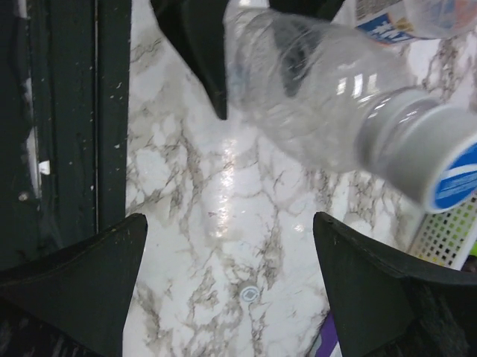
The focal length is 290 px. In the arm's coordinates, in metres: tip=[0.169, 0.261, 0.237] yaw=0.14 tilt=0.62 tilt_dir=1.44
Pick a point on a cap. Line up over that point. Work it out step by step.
Cap: at (431, 165)
Going straight down, the gripper lands at: (201, 147)
Error right in the image ~ 0.044 m
Error up in the image ~ 0.041 m, after correcting for the viewing angle (in raw pixels, the point is below the landing spot)
Image right, in the arm's axes = (cos(yaw), sin(yaw)) = (cos(0.14), sin(0.14)) = (0.990, 0.140)
Image up, in the arm's axes = (-sin(yaw), cos(yaw)) = (-0.140, 0.990)
Move = error right * image right + error up * image up = 0.044 * (0.990, 0.140) + 0.041 * (-0.140, 0.990) = (0.038, 0.047) m
New position = tip + move = (0.169, 0.261) + (0.038, 0.047) = (0.207, 0.308) m
Length of the move = sqrt(0.038**2 + 0.047**2) = 0.060 m
Lined up before moving (within 0.02 m)? 0.060 >= 0.02, so no
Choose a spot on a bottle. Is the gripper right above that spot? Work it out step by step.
Bottle: at (330, 96)
Going straight down, the gripper lands at: (201, 147)
Error right in the image ~ 0.033 m
Error up in the image ~ 0.059 m
Image right, in the arm's axes = (cos(yaw), sin(yaw)) = (cos(0.14), sin(0.14)) = (0.990, 0.140)
Image up, in the arm's axes = (-sin(yaw), cos(yaw)) = (-0.140, 0.990)
Move = error right * image right + error up * image up = 0.033 * (0.990, 0.140) + 0.059 * (-0.140, 0.990) = (0.024, 0.063) m
New position = tip + move = (0.169, 0.261) + (0.024, 0.063) = (0.193, 0.324) m
Length of the move = sqrt(0.024**2 + 0.063**2) = 0.067 m
Lined up (within 0.02 m)? 0.067 >= 0.02, so no
